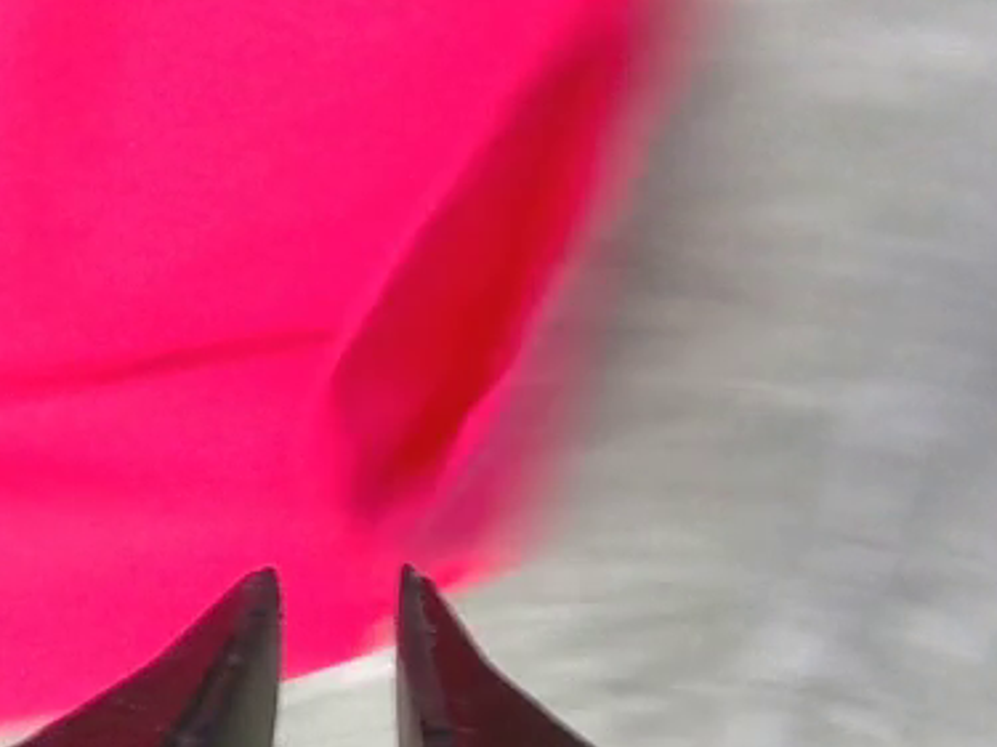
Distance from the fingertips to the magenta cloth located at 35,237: 142 mm.
